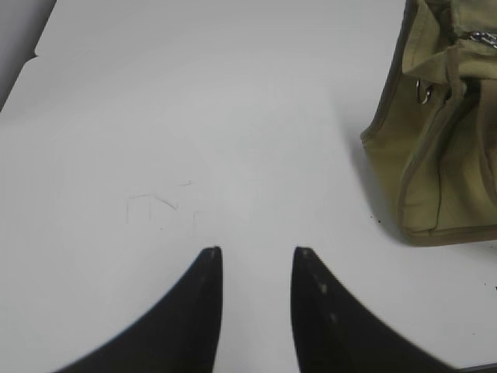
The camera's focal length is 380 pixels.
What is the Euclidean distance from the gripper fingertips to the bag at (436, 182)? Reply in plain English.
About 0.196 metres straight-line.
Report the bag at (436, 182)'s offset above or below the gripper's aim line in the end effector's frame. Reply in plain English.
Move the gripper 0.025 metres down.
